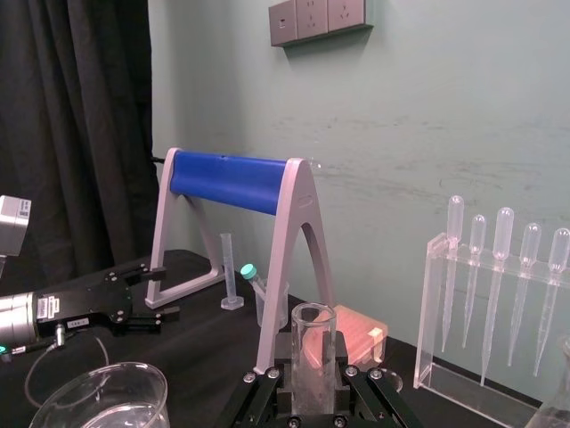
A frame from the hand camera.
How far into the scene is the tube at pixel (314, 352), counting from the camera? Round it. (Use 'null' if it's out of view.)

around 14 cm

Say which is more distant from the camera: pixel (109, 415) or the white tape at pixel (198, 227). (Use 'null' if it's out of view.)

null

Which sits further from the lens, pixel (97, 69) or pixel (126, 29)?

pixel (126, 29)

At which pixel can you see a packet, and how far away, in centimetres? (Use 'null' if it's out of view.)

null

